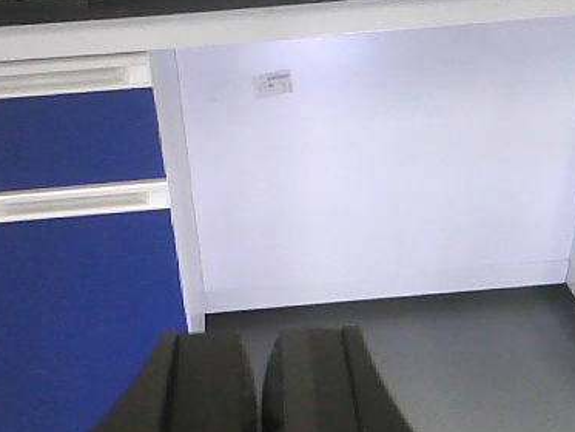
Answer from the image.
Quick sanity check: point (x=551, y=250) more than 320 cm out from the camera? no
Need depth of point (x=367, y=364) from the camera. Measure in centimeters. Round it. 10 cm
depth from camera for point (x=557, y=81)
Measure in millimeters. 1191 mm
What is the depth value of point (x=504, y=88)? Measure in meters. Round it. 1.19 m
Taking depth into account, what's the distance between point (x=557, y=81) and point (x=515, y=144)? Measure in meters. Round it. 0.12 m
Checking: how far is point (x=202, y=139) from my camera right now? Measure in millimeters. 1172 mm
